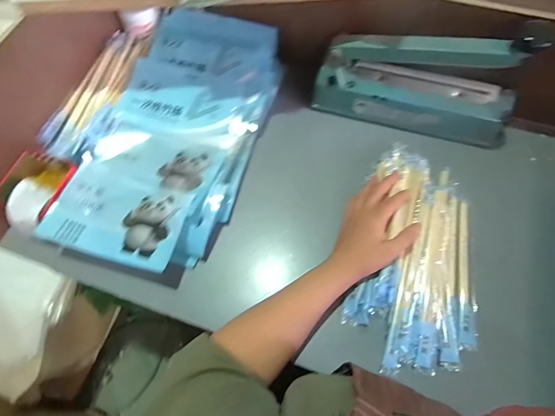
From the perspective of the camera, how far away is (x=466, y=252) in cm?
48.5

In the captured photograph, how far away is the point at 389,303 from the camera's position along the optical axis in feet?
1.437

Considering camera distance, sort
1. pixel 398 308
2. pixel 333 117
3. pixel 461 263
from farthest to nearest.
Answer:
pixel 333 117 > pixel 461 263 > pixel 398 308

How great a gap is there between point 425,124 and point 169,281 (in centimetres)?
48.1

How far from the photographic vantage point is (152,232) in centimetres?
45.7

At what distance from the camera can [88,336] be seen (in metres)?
0.798

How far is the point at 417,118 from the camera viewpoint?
55.4cm

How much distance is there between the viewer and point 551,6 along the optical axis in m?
0.483

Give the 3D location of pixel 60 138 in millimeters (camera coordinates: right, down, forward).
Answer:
(-359, -115, 550)

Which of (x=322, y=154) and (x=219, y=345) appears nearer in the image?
(x=219, y=345)

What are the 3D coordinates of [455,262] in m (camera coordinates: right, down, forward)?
(0.253, 0.077, 0.473)

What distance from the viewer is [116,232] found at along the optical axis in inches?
18.44

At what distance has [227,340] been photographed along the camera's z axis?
37.6 centimetres

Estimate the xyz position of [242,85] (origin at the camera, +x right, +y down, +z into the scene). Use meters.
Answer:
(-0.059, -0.204, 0.555)

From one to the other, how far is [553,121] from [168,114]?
0.639m

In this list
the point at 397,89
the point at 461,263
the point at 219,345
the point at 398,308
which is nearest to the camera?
the point at 219,345

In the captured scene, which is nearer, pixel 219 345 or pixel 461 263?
pixel 219 345

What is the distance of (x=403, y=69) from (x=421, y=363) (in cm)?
41.5

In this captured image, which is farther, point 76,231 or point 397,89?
point 397,89

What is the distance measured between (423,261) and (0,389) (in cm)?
87.5

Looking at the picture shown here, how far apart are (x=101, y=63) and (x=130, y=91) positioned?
0.082 m

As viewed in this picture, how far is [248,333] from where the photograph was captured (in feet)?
1.245

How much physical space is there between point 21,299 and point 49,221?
0.328m
